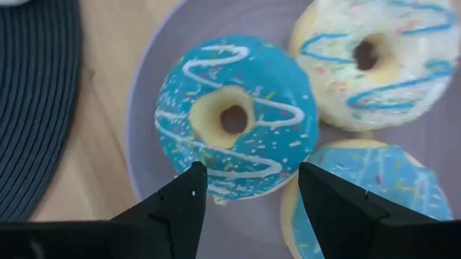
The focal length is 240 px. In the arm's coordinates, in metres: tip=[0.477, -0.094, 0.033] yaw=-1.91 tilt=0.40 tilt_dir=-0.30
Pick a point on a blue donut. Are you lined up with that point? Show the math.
Blue donut: at (252, 167)
Going straight down, the gripper lands at: (253, 171)
Offset right in the picture ≈ -0.001 m
Offset up in the picture ≈ 0.003 m
Picture right, in the arm's axes = (cos(yaw), sin(yaw)) = (cos(-1.91), sin(-1.91)) = (-0.333, -0.943)
Picture up, in the arm's axes = (-sin(yaw), cos(yaw)) = (0.943, -0.333)
Move = offset right * picture right + offset up * picture up = -0.001 * (-0.333, -0.943) + 0.003 * (0.943, -0.333) = (0.003, 0.000) m
New position = tip + move = (0.477, -0.094) + (0.003, 0.000) = (0.480, -0.094) m
Length of the move = sqrt(0.003^2 + 0.000^2) = 0.003 m
Lined up (within 0.02 m)? 0.003 < 0.02, so yes
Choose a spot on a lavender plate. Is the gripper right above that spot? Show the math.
Lavender plate: at (242, 232)
Going straight down, the gripper lands at: (253, 171)
Offset right in the picture ≈ -0.004 m
Offset up in the picture ≈ -0.040 m
Picture right, in the arm's axes = (cos(yaw), sin(yaw)) = (cos(-1.91), sin(-1.91)) = (-0.333, -0.943)
Picture up, in the arm's axes = (-sin(yaw), cos(yaw)) = (0.943, -0.333)
Move = offset right * picture right + offset up * picture up = -0.004 * (-0.333, -0.943) + (-0.040) * (0.943, -0.333) = (-0.036, 0.017) m
New position = tip + move = (0.477, -0.094) + (-0.036, 0.017) = (0.441, -0.077) m
Length of the move = sqrt((-0.036)^2 + 0.017^2) = 0.040 m
Lined up (within 0.02 m)? 0.040 >= 0.02, so no
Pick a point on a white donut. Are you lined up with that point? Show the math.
White donut: at (375, 94)
Going straight down, the gripper lands at: (253, 171)
Offset right in the picture ≈ 0.058 m
Offset up in the picture ≈ 0.036 m
Picture right, in the arm's axes = (cos(yaw), sin(yaw)) = (cos(-1.91), sin(-1.91)) = (-0.333, -0.943)
Picture up, in the arm's axes = (-sin(yaw), cos(yaw)) = (0.943, -0.333)
Move = offset right * picture right + offset up * picture up = 0.058 * (-0.333, -0.943) + 0.036 * (0.943, -0.333) = (0.015, -0.067) m
New position = tip + move = (0.477, -0.094) + (0.015, -0.067) = (0.492, -0.161) m
Length of the move = sqrt(0.015^2 + (-0.067)^2) = 0.069 m
Lined up (within 0.02 m)? 0.069 >= 0.02, so no
